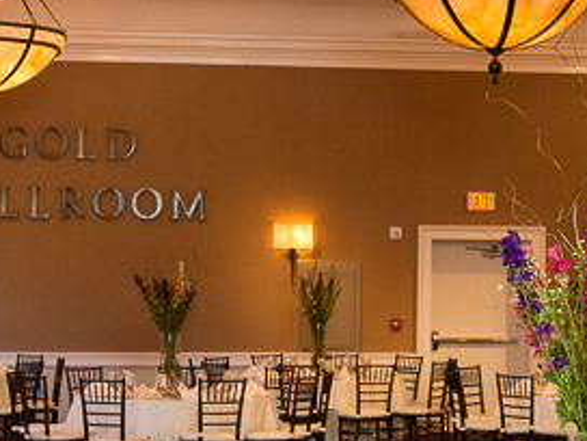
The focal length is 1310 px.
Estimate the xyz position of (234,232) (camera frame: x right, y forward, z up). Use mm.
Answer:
(-630, 14119, -130)

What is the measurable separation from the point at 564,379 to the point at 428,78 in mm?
11707

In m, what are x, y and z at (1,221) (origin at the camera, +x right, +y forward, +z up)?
(-3.08, 14.07, -0.02)

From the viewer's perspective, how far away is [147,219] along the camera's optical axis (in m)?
14.1

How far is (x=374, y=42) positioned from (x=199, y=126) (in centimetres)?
208

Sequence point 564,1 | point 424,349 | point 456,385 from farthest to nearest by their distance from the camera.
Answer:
point 424,349 → point 456,385 → point 564,1

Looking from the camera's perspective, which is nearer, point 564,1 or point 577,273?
point 577,273

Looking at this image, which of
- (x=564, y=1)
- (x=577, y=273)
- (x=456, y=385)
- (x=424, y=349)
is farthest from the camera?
(x=424, y=349)

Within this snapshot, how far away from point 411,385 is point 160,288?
12.6 ft

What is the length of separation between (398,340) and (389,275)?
711 mm

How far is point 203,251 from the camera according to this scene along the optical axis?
46.2ft

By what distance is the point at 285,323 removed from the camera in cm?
1403

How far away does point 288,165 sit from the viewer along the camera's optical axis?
14.2 m

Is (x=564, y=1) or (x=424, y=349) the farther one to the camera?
(x=424, y=349)

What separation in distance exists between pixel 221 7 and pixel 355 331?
3.72 meters

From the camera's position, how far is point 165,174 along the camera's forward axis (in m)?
14.1

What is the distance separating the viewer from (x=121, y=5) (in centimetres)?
1397

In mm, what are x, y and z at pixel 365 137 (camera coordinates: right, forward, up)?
(789, 14240, 900)

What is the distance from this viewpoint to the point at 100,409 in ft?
32.5

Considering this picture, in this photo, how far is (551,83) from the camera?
1429cm

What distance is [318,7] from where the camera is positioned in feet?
46.0

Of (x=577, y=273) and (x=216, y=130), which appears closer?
(x=577, y=273)

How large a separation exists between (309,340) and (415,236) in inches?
63.5
